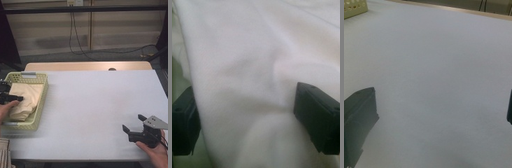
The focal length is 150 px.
(1) distance from point x=318, y=155 to the folded cream cloth at x=255, y=63?
a: 0.060 m
b: 0.027 m
Solution: a
(2) What's the range from the camera to point x=266, y=91?
a: 0.047 m
b: 0.092 m
Solution: b
(3) How far is point x=196, y=84 to point x=262, y=103?
a: 0.038 m
b: 0.083 m
c: 0.181 m
Solution: a
(4) depth of the folded cream cloth at x=255, y=63
a: 0.092 m
b: 0.134 m
c: 0.063 m
Solution: a
(5) Estimate the distance between the camera and point x=318, y=155.
a: 0.169 m
b: 0.082 m
c: 0.347 m
Solution: b
(6) What is the depth value of point x=262, y=103?
a: 0.088 m
b: 0.318 m
c: 0.167 m
d: 0.047 m
Solution: a
(7) Distance of point x=226, y=40 from the lens?
a: 0.092 m
b: 0.044 m
c: 0.189 m
d: 0.022 m
Solution: a
